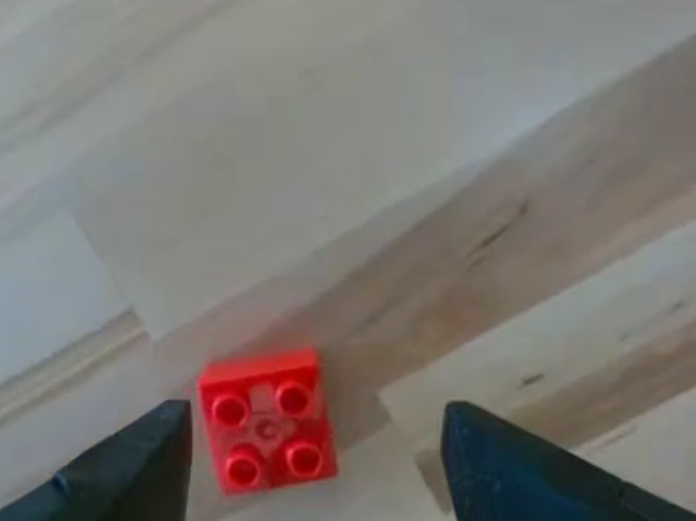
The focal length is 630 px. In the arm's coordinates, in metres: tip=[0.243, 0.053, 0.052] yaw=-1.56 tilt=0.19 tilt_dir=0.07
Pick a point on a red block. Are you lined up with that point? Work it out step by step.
Red block: pixel (268, 421)
Spot straight below the gripper: (314, 371)
Error right in the picture ≈ -0.012 m
Error up in the picture ≈ -0.014 m
Picture right, in the arm's axes = (cos(yaw), sin(yaw)) = (cos(-1.56), sin(-1.56)) = (0.011, -1.000)
Picture up, in the arm's axes = (-sin(yaw), cos(yaw)) = (1.000, 0.011)
Move = error right * picture right + error up * picture up = -0.012 * (0.011, -1.000) + (-0.014) * (1.000, 0.011) = (-0.014, 0.012) m
Target = tip + move = (0.243, 0.053) + (-0.014, 0.012) = (0.229, 0.065) m
Length of the move = sqrt((-0.014)^2 + 0.012^2) = 0.018 m
Lined up (within 0.02 m)? 0.018 < 0.02, so yes
